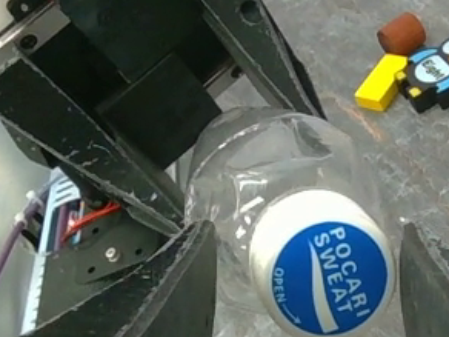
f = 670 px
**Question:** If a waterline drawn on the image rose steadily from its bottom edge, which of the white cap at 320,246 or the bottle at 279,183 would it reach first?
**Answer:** The white cap.

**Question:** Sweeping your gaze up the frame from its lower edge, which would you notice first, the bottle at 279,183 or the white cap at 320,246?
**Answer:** The white cap.

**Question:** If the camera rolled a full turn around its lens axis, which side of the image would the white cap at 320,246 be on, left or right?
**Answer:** Right.

